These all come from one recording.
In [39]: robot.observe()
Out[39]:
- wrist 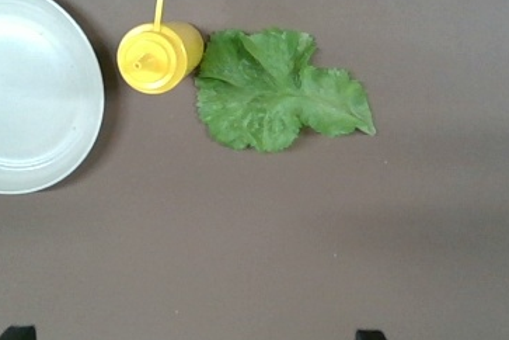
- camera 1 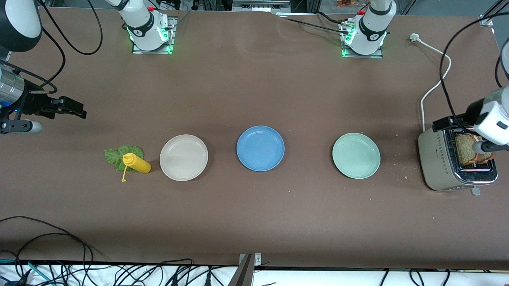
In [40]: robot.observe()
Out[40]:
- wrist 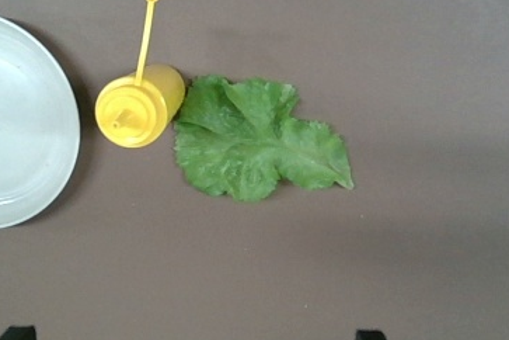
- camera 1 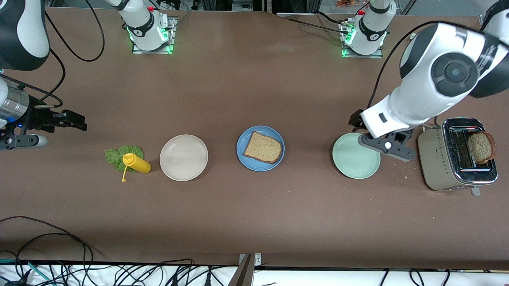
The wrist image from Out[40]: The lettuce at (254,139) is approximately 0.104 m in width.
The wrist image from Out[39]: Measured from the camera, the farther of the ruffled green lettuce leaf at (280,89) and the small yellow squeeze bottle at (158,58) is the ruffled green lettuce leaf.
